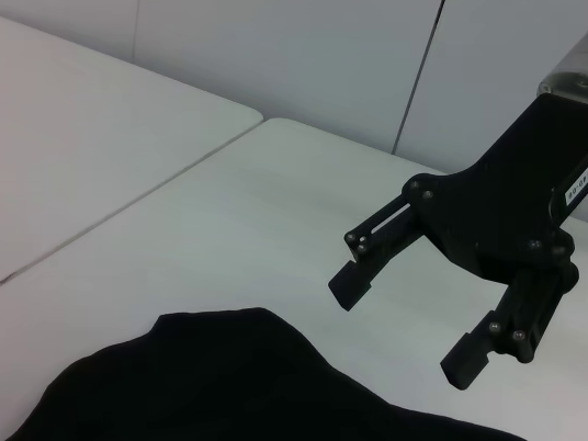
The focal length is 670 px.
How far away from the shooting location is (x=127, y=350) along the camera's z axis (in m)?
0.412

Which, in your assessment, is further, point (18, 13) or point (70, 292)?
point (18, 13)

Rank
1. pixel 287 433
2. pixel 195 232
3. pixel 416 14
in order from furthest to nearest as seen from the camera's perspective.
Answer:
pixel 416 14 → pixel 195 232 → pixel 287 433

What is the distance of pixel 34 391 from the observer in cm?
37.7

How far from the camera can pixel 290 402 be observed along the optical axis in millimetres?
401

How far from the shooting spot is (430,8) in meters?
0.777

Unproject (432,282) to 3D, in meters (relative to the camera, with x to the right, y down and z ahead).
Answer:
(0.121, 0.054, 0.586)

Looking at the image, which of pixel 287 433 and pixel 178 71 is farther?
pixel 178 71

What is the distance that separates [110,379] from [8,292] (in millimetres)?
108

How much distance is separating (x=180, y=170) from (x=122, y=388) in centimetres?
31.3

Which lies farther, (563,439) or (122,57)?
(122,57)

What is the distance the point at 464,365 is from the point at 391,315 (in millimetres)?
230

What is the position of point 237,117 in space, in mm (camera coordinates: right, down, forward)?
(-69, -126, 816)

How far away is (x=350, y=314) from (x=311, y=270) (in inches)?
2.31

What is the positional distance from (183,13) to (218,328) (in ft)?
1.818

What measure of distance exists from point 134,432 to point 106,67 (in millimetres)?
608

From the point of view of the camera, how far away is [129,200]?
58.7cm

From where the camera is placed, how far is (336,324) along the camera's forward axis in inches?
19.68

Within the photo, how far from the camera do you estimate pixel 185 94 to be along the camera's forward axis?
84.1 centimetres

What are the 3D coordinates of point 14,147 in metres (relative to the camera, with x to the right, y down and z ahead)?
(-0.258, -0.068, 0.618)

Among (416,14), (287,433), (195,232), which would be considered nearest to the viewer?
(287,433)

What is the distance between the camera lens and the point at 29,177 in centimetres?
57.9

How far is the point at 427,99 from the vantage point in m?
0.819
